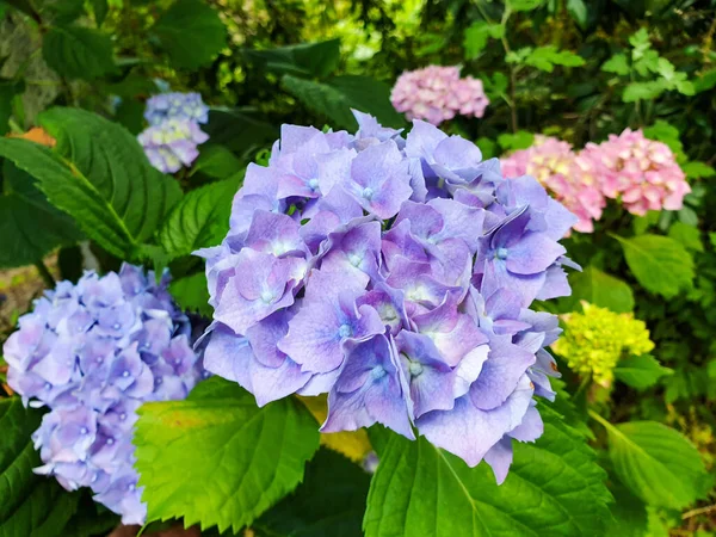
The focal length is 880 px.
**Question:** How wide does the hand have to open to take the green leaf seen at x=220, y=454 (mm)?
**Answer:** 95 mm.

